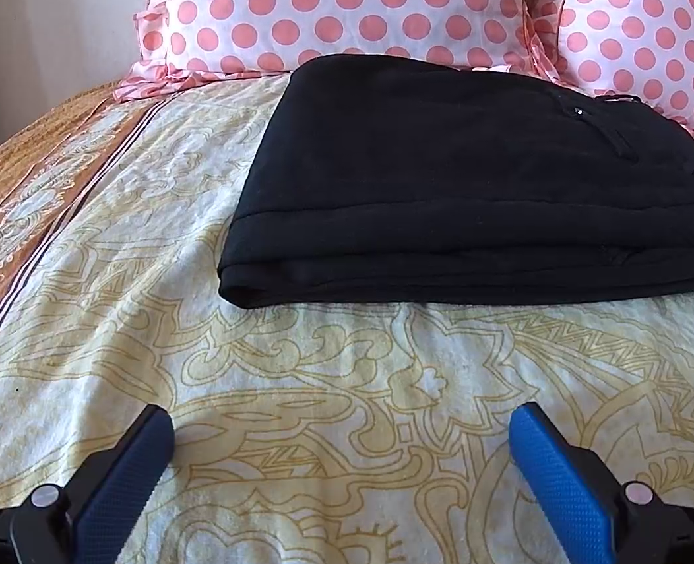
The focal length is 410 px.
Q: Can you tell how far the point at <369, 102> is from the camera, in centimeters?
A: 22 centimeters.
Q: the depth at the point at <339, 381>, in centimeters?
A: 12 centimeters.
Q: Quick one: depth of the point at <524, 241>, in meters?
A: 0.13 meters.
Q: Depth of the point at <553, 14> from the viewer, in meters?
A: 0.36 meters.
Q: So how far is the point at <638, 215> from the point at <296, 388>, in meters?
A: 0.15 meters.
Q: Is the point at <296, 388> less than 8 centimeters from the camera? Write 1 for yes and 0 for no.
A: 0
